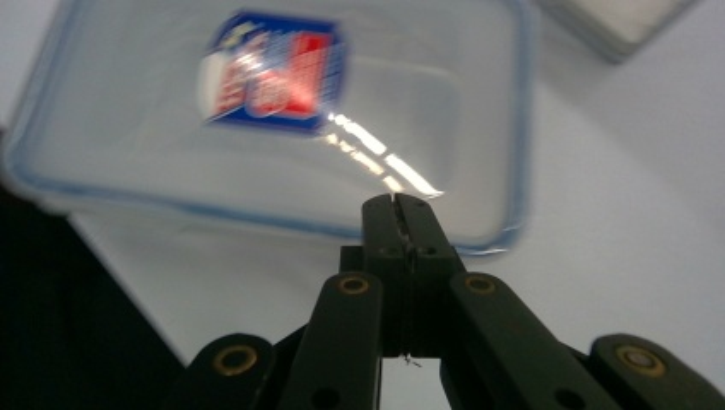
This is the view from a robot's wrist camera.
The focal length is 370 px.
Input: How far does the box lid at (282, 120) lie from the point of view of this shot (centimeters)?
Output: ~21.5 centimeters
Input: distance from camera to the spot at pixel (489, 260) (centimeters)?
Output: ~20.1 centimeters
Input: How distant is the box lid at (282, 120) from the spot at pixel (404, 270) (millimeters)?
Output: ~160 millimeters
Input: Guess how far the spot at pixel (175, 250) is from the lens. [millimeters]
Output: ~197 millimeters
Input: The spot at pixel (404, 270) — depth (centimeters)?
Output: ~7.9 centimeters
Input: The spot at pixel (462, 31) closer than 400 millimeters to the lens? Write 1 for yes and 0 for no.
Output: 1
